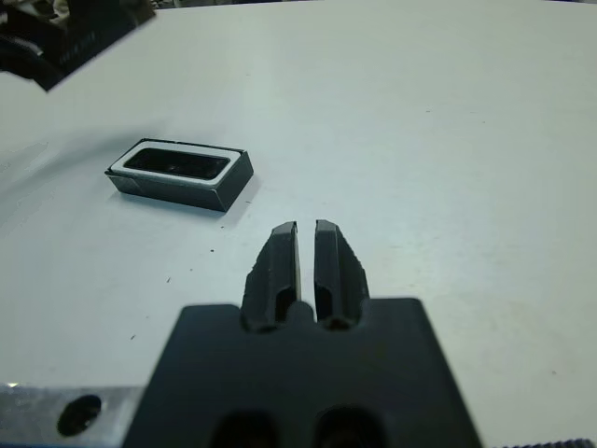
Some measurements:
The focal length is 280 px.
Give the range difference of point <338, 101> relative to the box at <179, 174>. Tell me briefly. 9.0 centimetres farther.
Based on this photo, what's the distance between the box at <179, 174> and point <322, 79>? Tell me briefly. It's about 22.2 centimetres.
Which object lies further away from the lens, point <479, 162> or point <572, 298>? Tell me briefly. It would be point <479, 162>.
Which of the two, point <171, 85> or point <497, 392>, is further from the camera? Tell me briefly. Point <171, 85> is more distant.
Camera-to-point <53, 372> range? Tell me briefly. I'd estimate 14.3 centimetres.
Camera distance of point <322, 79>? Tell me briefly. Its depth is about 33.3 centimetres.
